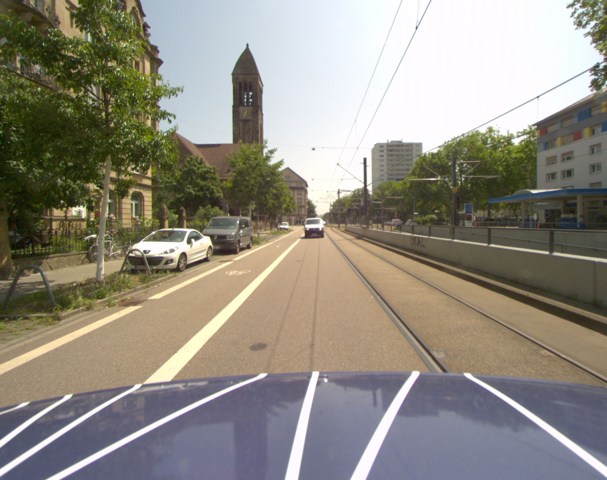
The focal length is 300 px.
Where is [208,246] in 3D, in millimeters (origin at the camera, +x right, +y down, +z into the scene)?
(-3862, 257, 12284)

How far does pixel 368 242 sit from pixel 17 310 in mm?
18162

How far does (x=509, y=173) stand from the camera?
191 ft

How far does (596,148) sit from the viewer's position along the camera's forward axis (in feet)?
135

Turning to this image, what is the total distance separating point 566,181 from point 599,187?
5582mm

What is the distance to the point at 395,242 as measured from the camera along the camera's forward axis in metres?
15.8

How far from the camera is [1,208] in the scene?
8355 mm

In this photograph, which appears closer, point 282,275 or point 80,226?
point 282,275

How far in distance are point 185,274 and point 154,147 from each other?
5.28 meters

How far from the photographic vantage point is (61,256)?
10.7m

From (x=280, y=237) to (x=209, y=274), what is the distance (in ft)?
69.2

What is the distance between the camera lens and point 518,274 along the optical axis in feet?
20.0

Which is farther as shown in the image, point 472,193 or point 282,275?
point 472,193

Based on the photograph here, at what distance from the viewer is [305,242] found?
2397cm

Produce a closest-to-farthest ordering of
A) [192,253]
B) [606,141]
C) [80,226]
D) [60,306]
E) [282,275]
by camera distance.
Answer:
[60,306], [282,275], [192,253], [80,226], [606,141]

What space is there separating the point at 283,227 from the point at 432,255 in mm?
35922

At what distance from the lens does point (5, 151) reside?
26.8 ft

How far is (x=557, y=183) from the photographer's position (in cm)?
4804

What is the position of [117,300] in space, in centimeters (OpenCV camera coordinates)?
(-406, 131, 676)

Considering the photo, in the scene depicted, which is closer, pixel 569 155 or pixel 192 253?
pixel 192 253

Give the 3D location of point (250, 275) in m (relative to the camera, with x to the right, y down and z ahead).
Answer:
(-1.72, 1.16, 9.86)

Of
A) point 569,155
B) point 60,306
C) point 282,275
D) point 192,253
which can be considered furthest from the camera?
point 569,155

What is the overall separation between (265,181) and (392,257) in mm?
13085
